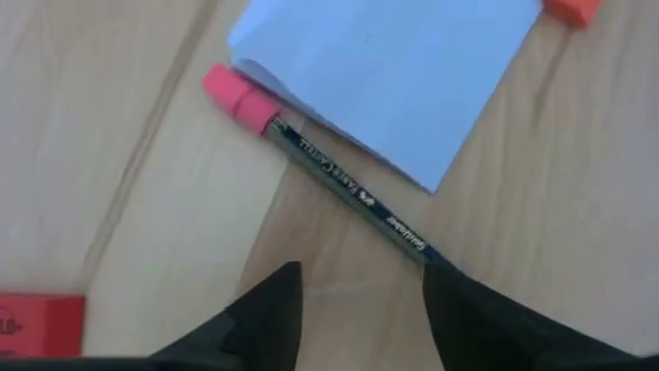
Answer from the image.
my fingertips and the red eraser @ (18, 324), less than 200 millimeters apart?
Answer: Yes.
